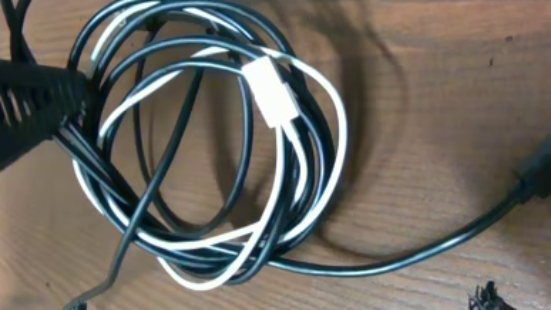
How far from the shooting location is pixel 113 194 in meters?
0.216

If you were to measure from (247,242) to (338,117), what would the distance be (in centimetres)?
7.2

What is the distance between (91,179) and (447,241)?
6.27 inches

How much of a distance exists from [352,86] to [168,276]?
0.154m

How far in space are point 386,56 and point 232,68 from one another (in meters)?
0.068

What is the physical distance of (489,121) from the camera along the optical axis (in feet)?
0.559

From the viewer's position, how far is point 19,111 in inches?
7.79

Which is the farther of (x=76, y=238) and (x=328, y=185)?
(x=76, y=238)

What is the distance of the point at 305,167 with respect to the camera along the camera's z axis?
182mm

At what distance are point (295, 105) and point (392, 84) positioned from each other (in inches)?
2.04

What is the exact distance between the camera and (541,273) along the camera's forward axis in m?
0.147

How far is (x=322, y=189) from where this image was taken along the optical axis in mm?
185

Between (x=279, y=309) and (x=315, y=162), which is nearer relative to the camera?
(x=315, y=162)

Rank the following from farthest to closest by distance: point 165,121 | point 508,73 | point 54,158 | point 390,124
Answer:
point 54,158, point 165,121, point 390,124, point 508,73

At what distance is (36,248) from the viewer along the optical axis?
1.295ft

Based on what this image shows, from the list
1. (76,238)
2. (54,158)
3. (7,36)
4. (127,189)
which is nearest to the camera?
(127,189)

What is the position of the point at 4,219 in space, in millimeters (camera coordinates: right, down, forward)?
(-267, 64, 453)

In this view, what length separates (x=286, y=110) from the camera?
174mm

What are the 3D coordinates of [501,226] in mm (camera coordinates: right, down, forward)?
(79, 25, 159)

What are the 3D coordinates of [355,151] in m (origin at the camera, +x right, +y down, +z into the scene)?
(0.035, -0.001, 0.205)

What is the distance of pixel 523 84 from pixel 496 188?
1.52 inches

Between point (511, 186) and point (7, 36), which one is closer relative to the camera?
point (511, 186)

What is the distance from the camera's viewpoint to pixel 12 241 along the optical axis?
43.2 cm
